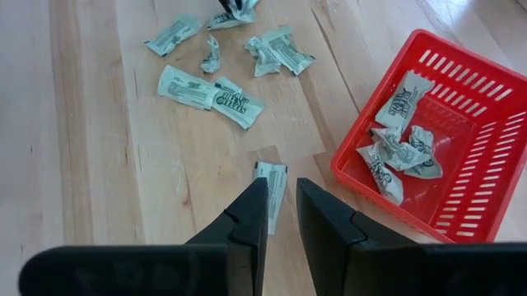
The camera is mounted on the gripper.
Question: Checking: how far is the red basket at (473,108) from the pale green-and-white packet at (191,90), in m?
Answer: 0.27

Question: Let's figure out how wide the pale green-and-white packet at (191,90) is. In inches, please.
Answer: 1

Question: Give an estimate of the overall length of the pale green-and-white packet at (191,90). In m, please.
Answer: 0.06

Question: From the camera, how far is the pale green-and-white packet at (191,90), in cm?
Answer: 27

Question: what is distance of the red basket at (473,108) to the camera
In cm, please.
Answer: 25

